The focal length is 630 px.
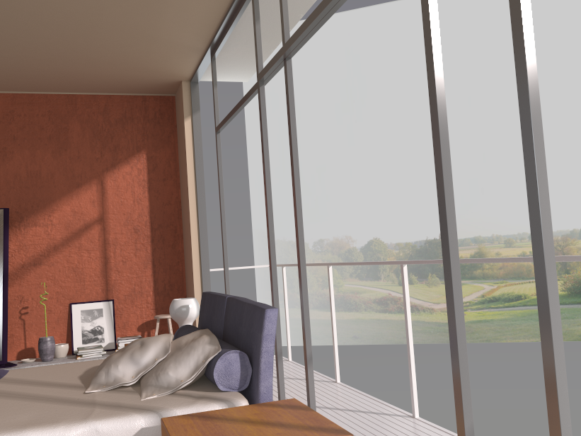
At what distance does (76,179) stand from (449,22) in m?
18.7

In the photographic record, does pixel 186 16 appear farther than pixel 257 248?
No

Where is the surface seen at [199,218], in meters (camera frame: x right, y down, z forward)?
(-0.98, 0.00, 6.80)

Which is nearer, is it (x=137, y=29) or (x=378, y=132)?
(x=137, y=29)

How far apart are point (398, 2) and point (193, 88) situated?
60.3 feet

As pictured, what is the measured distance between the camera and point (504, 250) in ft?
70.9

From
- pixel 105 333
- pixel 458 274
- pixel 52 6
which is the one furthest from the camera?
pixel 105 333

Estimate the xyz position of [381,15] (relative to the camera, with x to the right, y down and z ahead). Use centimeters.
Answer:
(343, -762, 2348)

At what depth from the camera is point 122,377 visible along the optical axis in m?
3.18

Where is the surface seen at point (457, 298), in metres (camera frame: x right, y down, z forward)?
(0.57, 0.27, 2.12)

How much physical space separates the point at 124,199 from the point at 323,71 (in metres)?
18.2

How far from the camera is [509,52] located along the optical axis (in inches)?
856

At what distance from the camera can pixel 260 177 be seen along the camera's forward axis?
990 inches

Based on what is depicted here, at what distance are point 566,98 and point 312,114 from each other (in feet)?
30.0

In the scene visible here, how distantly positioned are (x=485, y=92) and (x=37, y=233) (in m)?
18.5

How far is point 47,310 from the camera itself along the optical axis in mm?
6830

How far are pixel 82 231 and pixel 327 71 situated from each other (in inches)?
730

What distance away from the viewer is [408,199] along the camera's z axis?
2290cm

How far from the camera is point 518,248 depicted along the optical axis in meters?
21.4

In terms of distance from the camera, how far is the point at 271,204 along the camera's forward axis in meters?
4.25

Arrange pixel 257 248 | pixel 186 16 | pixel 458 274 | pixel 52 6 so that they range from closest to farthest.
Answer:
pixel 458 274 < pixel 52 6 < pixel 186 16 < pixel 257 248

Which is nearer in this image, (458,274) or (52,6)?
(458,274)

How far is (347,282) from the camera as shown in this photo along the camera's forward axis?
77.7 ft
